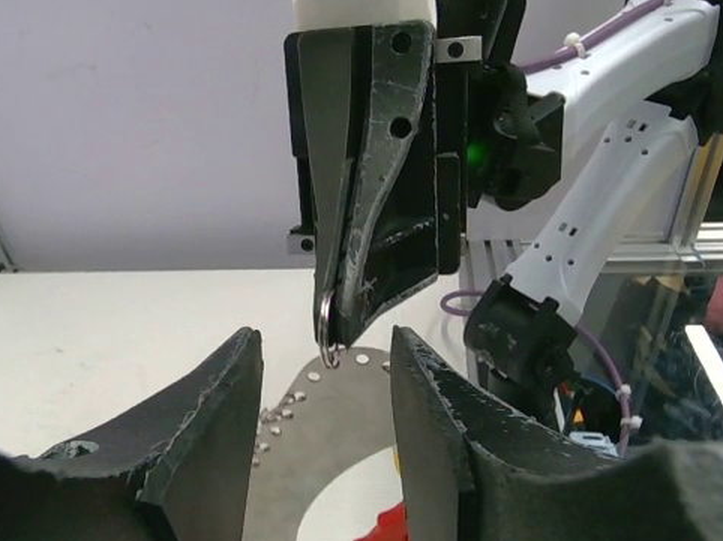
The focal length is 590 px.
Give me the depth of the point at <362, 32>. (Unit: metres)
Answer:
0.228 metres
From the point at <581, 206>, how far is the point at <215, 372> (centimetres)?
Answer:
45.6 centimetres
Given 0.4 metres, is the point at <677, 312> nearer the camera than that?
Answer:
no
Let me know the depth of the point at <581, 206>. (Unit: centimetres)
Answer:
50.5 centimetres
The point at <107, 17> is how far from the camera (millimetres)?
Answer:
672 millimetres
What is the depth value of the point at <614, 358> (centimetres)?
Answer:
64.9 centimetres
